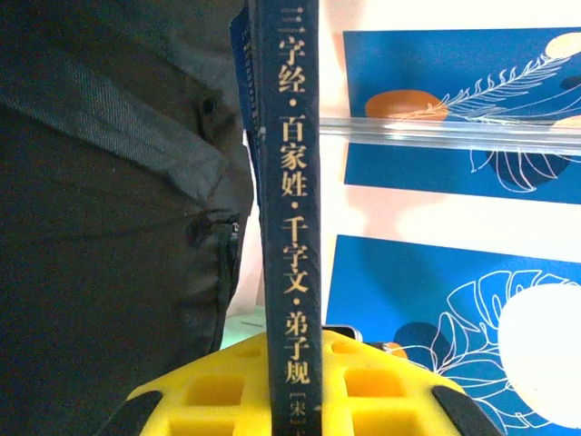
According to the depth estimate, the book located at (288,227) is 57 millimeters from the camera.
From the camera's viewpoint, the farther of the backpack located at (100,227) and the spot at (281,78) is the backpack located at (100,227).
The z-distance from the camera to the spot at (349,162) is 787 millimeters.
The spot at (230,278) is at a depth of 371 millimeters.
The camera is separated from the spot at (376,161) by 775 millimeters.
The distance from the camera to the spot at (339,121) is 781 millimeters.
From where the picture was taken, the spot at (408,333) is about 681 millimeters away.
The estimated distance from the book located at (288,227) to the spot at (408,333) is 700 millimeters.
